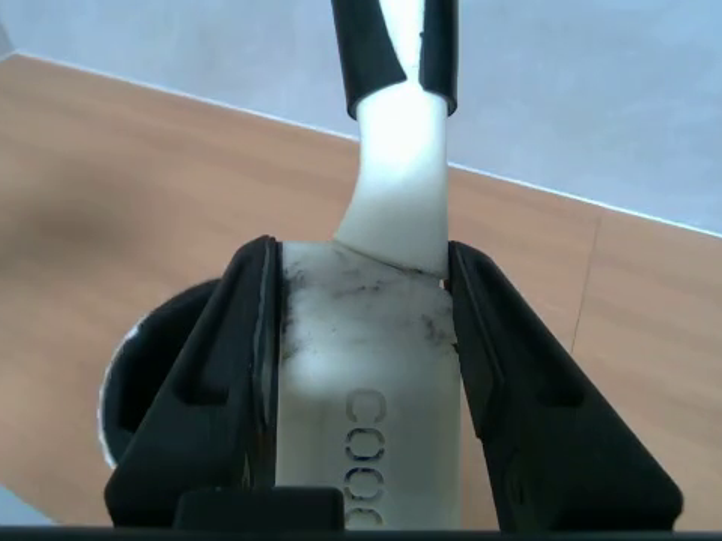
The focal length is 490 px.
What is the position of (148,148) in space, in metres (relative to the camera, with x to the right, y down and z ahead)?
(-0.354, -0.204, 0.789)

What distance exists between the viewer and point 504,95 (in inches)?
23.58

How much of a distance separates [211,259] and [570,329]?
0.433 m

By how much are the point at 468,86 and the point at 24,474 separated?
0.625m

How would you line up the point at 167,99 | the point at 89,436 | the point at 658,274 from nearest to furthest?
the point at 89,436 → the point at 658,274 → the point at 167,99

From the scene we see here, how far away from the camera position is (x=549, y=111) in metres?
0.593

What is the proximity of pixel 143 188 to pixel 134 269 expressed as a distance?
17.4 centimetres

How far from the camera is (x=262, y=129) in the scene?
0.784 m

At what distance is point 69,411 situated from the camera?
462 millimetres

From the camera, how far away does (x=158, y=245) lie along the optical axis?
24.73 inches

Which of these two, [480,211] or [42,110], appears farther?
[42,110]

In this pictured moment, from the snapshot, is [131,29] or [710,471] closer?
[710,471]

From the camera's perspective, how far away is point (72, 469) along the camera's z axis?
42.2cm

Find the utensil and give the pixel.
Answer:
[372, 374]

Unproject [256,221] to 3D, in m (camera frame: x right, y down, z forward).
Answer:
(-0.145, -0.067, 0.667)

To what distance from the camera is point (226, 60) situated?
73.0cm

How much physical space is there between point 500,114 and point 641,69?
5.99 inches

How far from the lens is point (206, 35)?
712 mm
